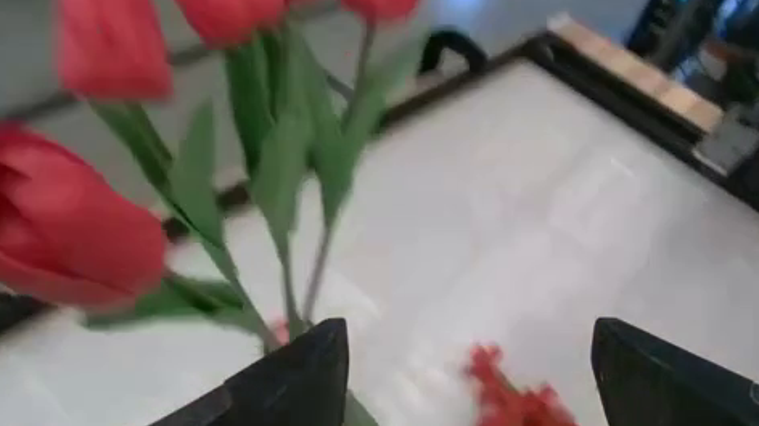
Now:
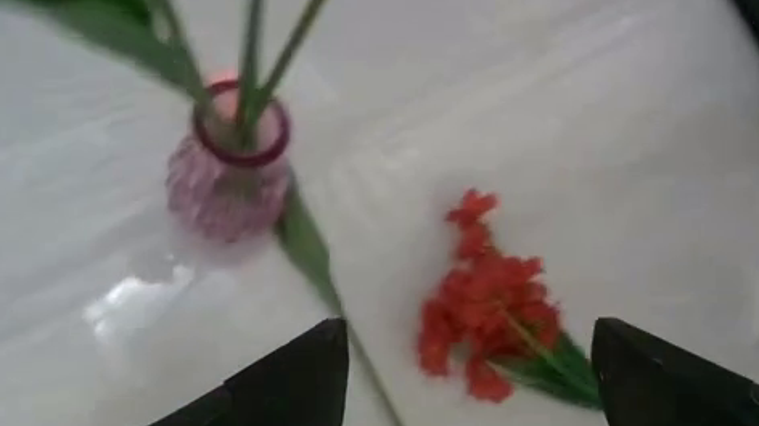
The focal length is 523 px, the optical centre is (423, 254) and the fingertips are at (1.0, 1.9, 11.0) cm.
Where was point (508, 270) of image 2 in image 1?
[526, 402]
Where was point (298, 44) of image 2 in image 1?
[323, 267]
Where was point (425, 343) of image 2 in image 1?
out of view
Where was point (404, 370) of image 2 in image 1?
out of view
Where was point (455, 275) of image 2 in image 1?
[484, 419]
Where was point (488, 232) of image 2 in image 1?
[502, 376]
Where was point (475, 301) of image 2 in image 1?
out of view
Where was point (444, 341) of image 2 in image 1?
out of view
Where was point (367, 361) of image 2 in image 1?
out of view
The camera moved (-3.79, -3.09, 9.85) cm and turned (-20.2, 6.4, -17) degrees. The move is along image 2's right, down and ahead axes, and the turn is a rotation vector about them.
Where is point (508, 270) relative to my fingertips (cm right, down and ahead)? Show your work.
Same point in image 1: (526, 402)
Lens distortion: small
Without the rotation = (526, 402) rotated by (20.2, -6.4, 17) degrees = (445, 229)
Parallax in x = 445 - 508 = -63 px
Pixels from centre = 445 - 423 = 22 px
Depth = (focal length · move right - pixels from centre · move ahead) / parallax = (523 · (-3.79) - 22 · 9.85) / (-63) = (-1982.17 - 216.7) / (-63) = -2198.87 / (-63) = 34.9 cm
Right of the camera = (x - centre x) · depth / focal length = (508 - 423) · 34.9 / 523 = 5.7 cm
Down from the camera = (y - centre y) · depth / focal length = (270 - 254) · 34.9 / 523 = 1.1 cm
From the fingertips = (right, down, depth) - fingertips = (5.7, 1.1, 34.9) - (1.0, 1.9, 11.0) = (4.7, -0.8, 23.9) cm
Between the fingers? no
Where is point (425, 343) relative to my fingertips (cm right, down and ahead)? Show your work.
Same point in image 1: out of view, so can't triangulate
Estimated depth ≈ 32.7 cm
Right of the camera = (x - centre x) · depth / focal length = (425 - 423) · 32.7 / 523 = 0.1 cm
Down from the camera = (y - centre y) · depth / focal length = (343 - 254) · 32.7 / 523 = 5.6 cm
From the fingertips = (right, down, depth) - fingertips = (0.1, 5.6, 32.7) - (1.0, 1.9, 11.0) = (-0.9, 3.7, 21.7) cm
Between the fingers? no
